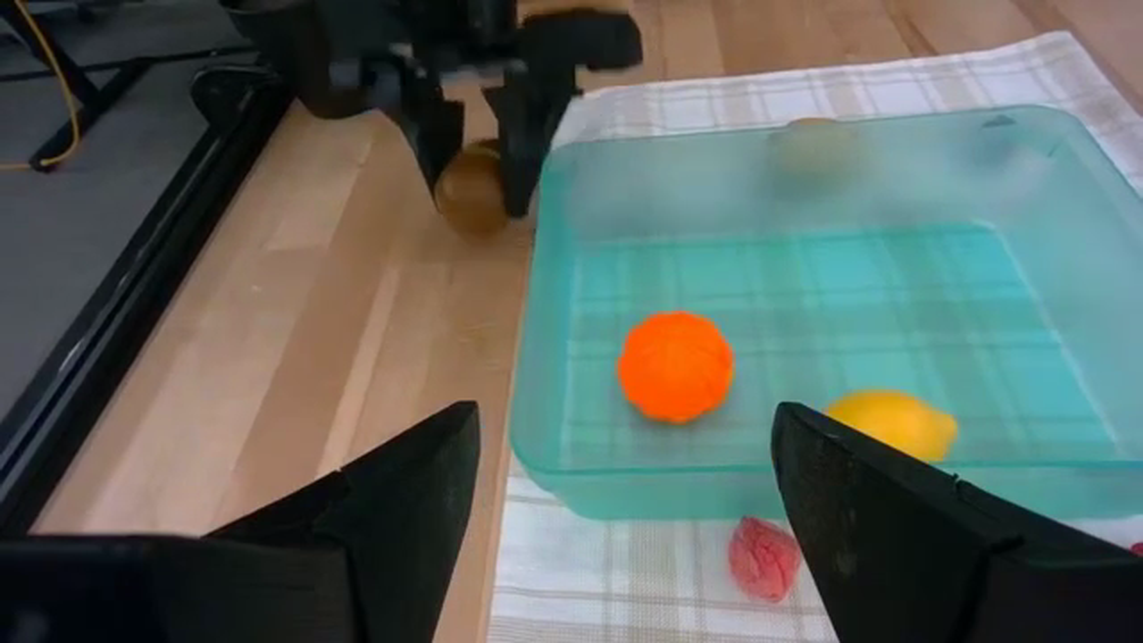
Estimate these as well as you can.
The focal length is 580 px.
the orange ribbed toy pumpkin width (real) (cm): 5.0
estimated depth of the orange ribbed toy pumpkin (cm): 25.3
